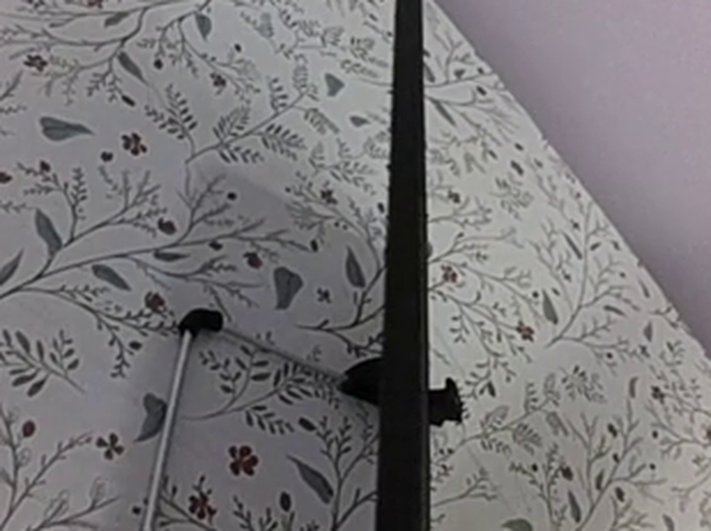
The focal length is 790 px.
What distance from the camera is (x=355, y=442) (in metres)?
0.425

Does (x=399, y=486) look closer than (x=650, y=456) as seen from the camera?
Yes

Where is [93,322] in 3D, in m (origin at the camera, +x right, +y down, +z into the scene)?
(-0.128, 0.029, 0.370)

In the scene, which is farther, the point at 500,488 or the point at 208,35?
the point at 208,35

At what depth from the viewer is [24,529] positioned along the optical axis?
0.292 m

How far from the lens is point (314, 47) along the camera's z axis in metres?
0.637

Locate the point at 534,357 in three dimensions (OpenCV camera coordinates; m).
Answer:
(0.132, 0.069, 0.567)

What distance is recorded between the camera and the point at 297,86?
592 millimetres

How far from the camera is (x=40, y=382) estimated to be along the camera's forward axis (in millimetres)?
335

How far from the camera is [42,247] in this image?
375mm

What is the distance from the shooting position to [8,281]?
35.3 cm

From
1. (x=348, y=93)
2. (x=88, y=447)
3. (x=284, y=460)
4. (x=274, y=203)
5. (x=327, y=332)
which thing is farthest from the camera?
(x=348, y=93)

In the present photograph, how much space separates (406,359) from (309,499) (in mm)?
300

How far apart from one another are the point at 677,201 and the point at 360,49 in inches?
15.15

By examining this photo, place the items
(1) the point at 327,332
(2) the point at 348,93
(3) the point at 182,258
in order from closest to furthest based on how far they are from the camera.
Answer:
(3) the point at 182,258 < (1) the point at 327,332 < (2) the point at 348,93

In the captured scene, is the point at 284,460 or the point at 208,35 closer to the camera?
the point at 284,460

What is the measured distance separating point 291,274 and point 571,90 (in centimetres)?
50.7

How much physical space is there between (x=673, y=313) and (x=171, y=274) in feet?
1.771

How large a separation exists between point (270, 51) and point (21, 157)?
0.255 m

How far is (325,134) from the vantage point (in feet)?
1.884

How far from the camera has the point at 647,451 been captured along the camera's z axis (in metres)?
0.582

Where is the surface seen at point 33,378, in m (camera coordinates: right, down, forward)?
(-0.146, 0.052, 0.334)

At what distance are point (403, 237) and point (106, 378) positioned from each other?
273mm
